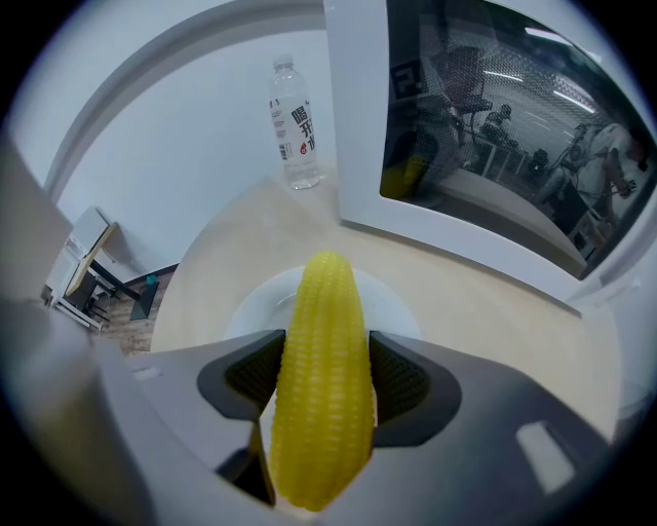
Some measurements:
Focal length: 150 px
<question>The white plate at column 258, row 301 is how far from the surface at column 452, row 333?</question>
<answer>Approximately 7.0 in.</answer>
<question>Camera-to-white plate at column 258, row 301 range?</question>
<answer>Approximately 5.3 in.</answer>
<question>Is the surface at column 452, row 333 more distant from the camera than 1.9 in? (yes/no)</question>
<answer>Yes.</answer>
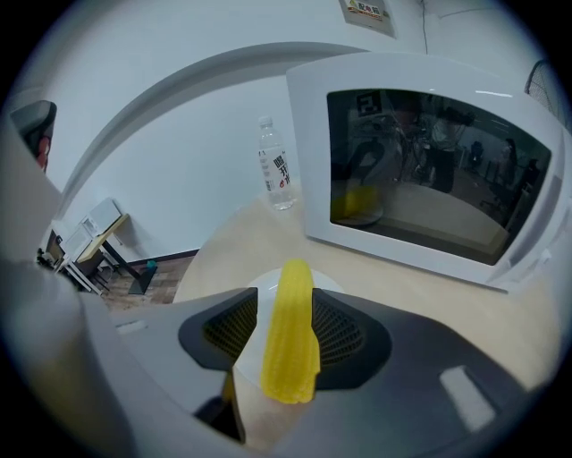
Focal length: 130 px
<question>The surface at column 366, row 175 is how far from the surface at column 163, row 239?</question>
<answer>Approximately 69.0 in.</answer>
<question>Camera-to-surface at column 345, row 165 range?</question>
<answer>Approximately 5.6 in.</answer>
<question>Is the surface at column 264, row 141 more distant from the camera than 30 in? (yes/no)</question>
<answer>No.</answer>
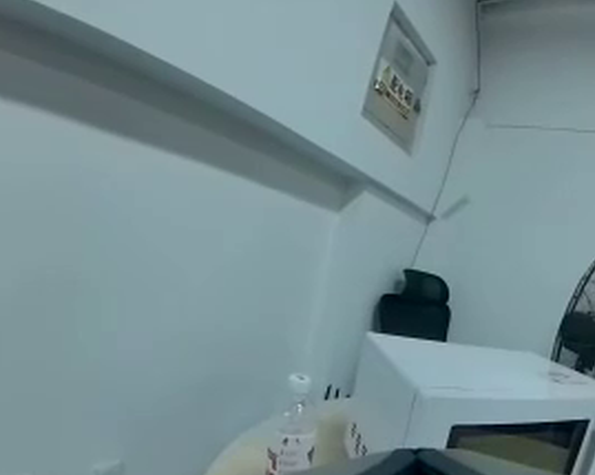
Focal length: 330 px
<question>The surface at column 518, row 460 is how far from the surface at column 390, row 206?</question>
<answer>Approximately 51.8 in.</answer>
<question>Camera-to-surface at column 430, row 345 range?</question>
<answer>Approximately 22.7 in.</answer>
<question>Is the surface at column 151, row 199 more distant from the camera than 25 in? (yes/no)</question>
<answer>Yes.</answer>
